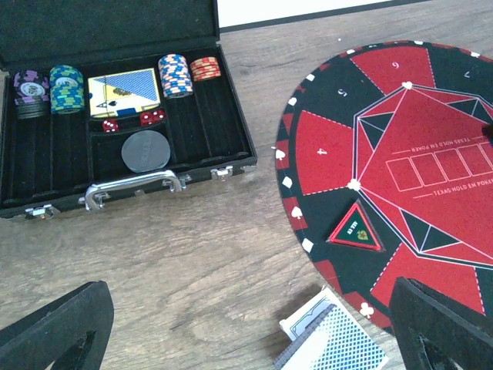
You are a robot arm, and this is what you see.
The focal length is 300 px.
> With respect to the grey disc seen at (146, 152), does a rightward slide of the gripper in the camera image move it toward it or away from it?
away from it
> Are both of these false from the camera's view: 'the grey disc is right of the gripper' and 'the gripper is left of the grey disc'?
yes
